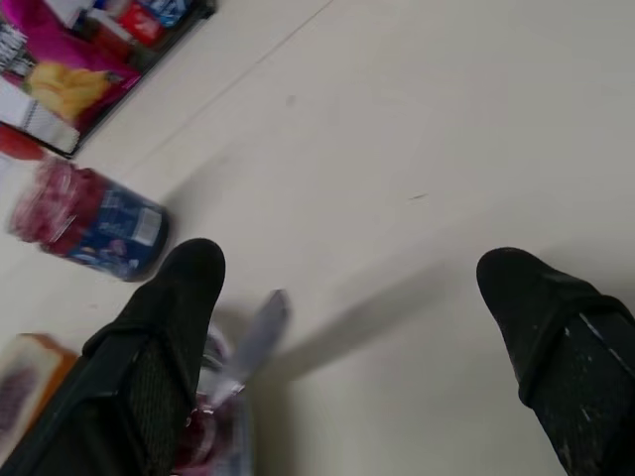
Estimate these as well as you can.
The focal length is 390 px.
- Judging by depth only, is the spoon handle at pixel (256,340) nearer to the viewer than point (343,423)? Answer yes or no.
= No
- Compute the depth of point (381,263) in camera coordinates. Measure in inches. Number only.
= 6.0
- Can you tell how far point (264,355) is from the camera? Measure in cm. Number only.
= 15.6
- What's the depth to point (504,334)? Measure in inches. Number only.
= 3.5
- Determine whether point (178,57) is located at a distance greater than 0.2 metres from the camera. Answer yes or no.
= Yes
